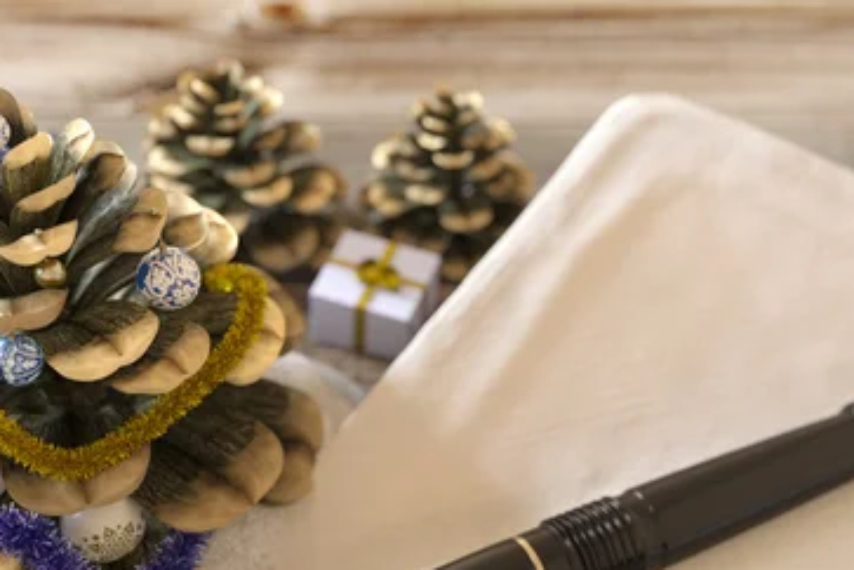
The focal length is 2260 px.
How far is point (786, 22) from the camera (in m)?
0.41
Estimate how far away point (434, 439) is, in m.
0.32
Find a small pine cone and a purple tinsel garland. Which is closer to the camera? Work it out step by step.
Small pine cone: pixel (248, 166), depth: about 35.2 cm
Purple tinsel garland: pixel (31, 549), depth: about 28.7 cm
Compare the depths: 28.7 < 35.2
Answer: purple tinsel garland
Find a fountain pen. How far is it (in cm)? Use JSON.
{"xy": [636, 531], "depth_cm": 29.9}
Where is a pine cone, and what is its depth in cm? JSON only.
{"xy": [90, 340], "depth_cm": 27.3}
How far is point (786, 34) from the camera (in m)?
0.41
